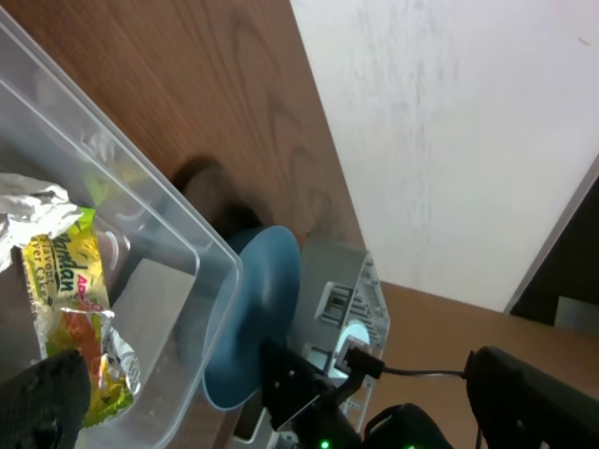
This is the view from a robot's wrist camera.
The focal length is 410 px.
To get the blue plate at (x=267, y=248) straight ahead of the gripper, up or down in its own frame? Down.
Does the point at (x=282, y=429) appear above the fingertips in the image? No.
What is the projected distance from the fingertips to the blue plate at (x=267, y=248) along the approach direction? 0.352 metres.
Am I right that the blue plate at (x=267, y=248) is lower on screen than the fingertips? No.
